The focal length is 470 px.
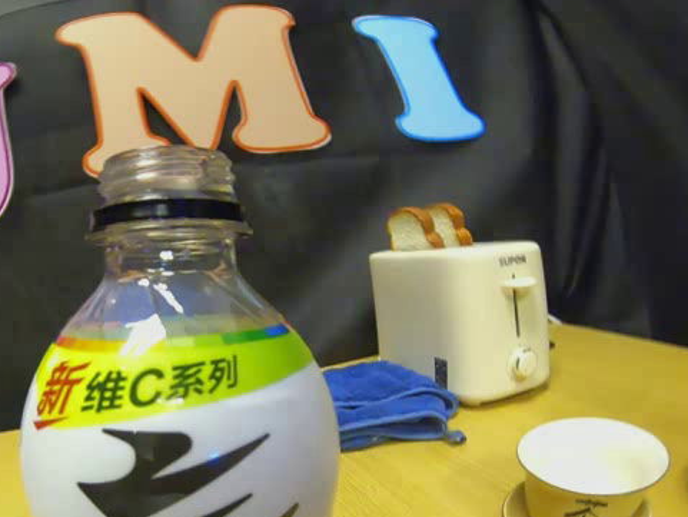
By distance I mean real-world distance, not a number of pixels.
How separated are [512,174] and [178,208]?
0.85 m

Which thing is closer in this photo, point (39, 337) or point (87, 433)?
point (87, 433)

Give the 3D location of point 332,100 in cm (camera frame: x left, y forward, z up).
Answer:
(0.1, 75.1, 30.6)

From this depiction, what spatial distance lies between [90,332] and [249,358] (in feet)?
0.09

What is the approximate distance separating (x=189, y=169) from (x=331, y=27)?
82.9cm

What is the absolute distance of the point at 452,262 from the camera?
0.46m

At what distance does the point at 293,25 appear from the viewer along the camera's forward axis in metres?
0.73

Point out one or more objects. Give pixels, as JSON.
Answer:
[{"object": "water bottle", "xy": [179, 483]}, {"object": "teacup", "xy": [592, 476]}]

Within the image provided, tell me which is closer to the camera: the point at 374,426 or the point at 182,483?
the point at 182,483

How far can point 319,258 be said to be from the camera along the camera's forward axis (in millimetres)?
738

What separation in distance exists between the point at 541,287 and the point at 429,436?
0.715ft

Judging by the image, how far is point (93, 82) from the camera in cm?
56.5

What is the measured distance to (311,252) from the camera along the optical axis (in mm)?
732

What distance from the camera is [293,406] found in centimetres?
6.9

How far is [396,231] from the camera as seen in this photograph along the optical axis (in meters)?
0.60

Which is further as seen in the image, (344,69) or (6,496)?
(344,69)

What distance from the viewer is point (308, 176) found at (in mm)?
728

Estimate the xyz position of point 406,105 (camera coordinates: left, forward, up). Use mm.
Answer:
(-130, 794, 315)
